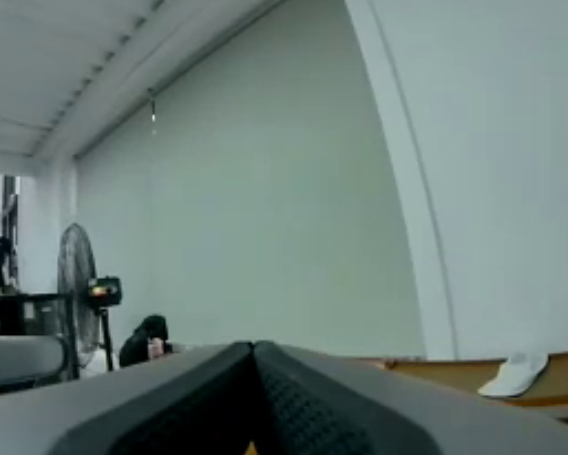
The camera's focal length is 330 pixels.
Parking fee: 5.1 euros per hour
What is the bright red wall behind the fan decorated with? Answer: The wall isn't red; it's pale and plain.
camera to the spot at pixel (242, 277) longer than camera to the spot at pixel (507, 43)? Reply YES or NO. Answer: YES
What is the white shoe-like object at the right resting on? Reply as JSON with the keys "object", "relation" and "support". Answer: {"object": "white shoe-like object", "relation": "on", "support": "brown surface"}
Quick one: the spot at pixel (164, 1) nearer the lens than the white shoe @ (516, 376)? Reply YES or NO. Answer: NO
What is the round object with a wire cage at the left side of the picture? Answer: An electric fan
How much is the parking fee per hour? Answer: The parking fee is 5.1 euros per hour.
